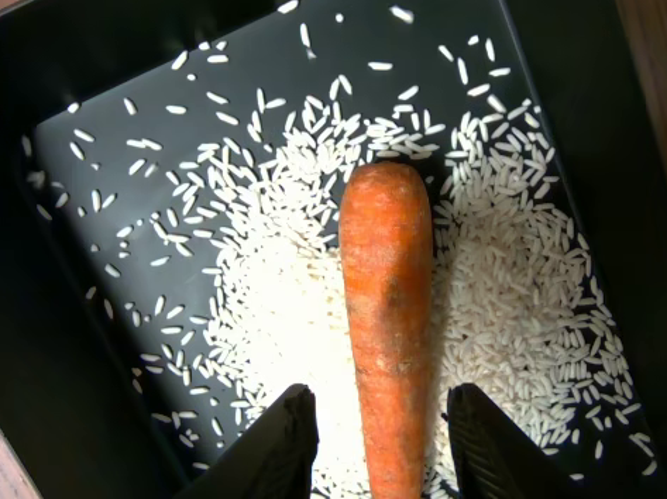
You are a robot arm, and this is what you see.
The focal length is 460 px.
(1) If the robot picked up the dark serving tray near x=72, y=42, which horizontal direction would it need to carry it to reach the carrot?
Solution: right
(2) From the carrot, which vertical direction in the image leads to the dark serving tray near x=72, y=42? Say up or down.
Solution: up
